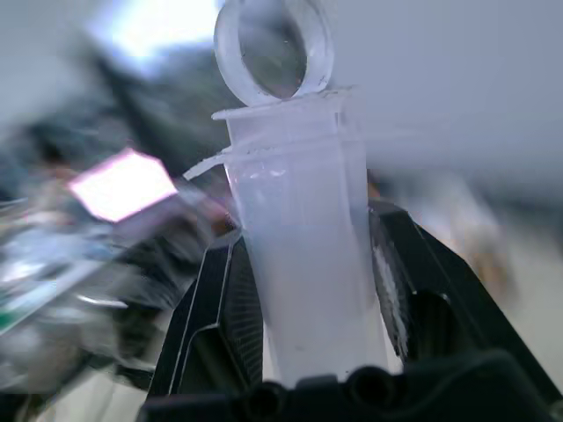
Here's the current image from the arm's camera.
Camera distance of the surface at (322,237)? About 3.4 in.
distance from camera to the surface at (194,326)? About 2.5 in.
What's the range from the camera to the surface at (191,330)? About 2.5 in.
How far does the camera sit from the surface at (232,175)? About 3.3 in.
Is the surface at (481,391) or the syringe @ (295,229) the nearer one? The surface at (481,391).
Give me the range from the camera to the surface at (267,287). About 3.6 in.
Guess how far the surface at (285,282) is from the lens. About 3.6 in.
what is distance between the syringe @ (295,229) and the surface at (481,391) About 1.9 in.
